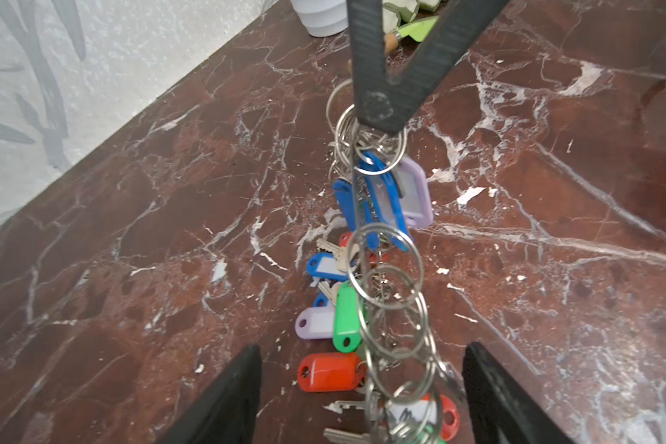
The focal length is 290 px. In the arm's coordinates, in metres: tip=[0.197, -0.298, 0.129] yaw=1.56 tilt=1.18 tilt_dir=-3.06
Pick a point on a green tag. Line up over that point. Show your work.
Green tag: pixel (346, 319)
Spot straight below the gripper: (402, 410)
Offset right in the picture ~ -0.035 m
Offset up in the picture ~ 0.050 m
Picture right, in the arm's axes = (cos(yaw), sin(yaw)) = (cos(1.56), sin(1.56)) = (0.011, 1.000)
Picture up, in the arm's axes = (-sin(yaw), cos(yaw)) = (-1.000, 0.011)
Move = offset right * picture right + offset up * picture up = -0.035 * (0.011, 1.000) + 0.050 * (-1.000, 0.011) = (-0.050, -0.034) m
New position = tip + move = (0.197, -0.298) + (-0.050, -0.034) = (0.147, -0.332) m
Length of the move = sqrt((-0.050)**2 + (-0.034)**2) = 0.060 m
Lined up before moving (within 0.02 m)? 0.060 >= 0.02, so no
